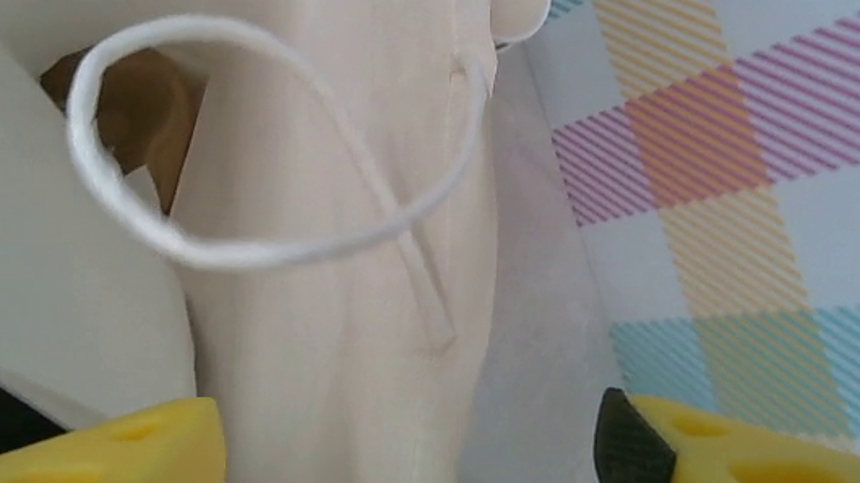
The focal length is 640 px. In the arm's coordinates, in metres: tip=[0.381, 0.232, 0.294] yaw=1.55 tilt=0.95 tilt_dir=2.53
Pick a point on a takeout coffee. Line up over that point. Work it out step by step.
Takeout coffee: pixel (135, 125)
Where the gripper would land: (61, 396)
Offset right in the picture ~ 0.018 m
Offset up in the picture ~ 0.141 m
Picture right, in the arm's axes = (cos(yaw), sin(yaw)) = (cos(1.55), sin(1.55)) = (0.021, 1.000)
Picture up, in the arm's axes = (-sin(yaw), cos(yaw)) = (-1.000, 0.021)
Move = offset right * picture right + offset up * picture up = 0.018 * (0.021, 1.000) + 0.141 * (-1.000, 0.021) = (-0.141, 0.021) m
Target = tip + move = (0.381, 0.232) + (-0.141, 0.021) = (0.240, 0.253) m
Length of the move = sqrt((-0.141)**2 + 0.021**2) = 0.143 m
Lined up before the move (within 0.02 m)? 0.143 >= 0.02, so no
